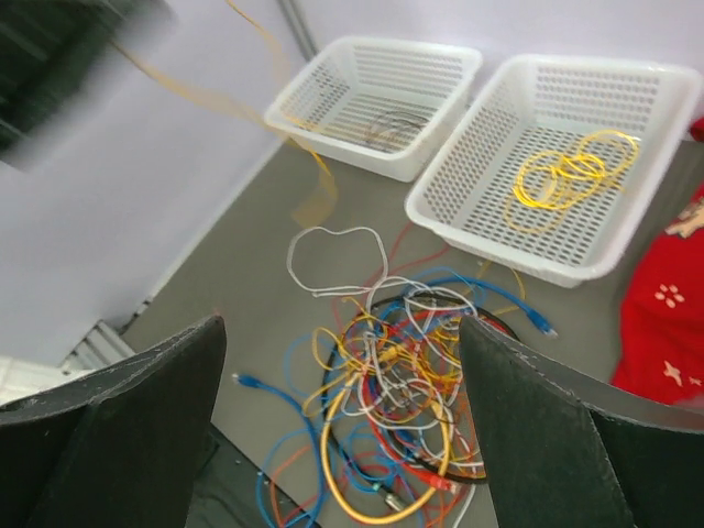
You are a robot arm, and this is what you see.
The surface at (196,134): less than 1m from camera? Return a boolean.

true

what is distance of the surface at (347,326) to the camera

0.640m

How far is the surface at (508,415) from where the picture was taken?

0.103m

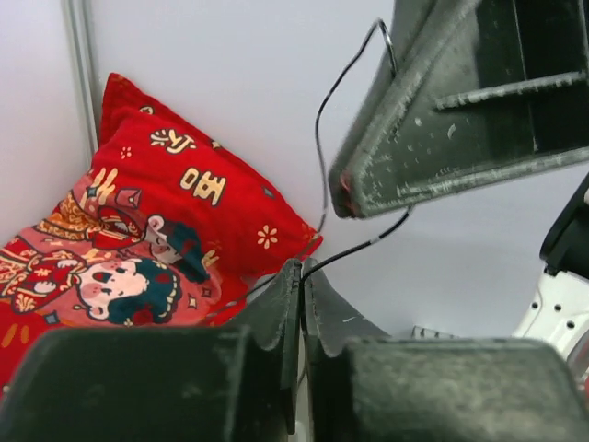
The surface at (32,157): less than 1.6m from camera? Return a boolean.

true

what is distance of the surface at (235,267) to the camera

0.712m

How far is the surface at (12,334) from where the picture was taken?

0.467m

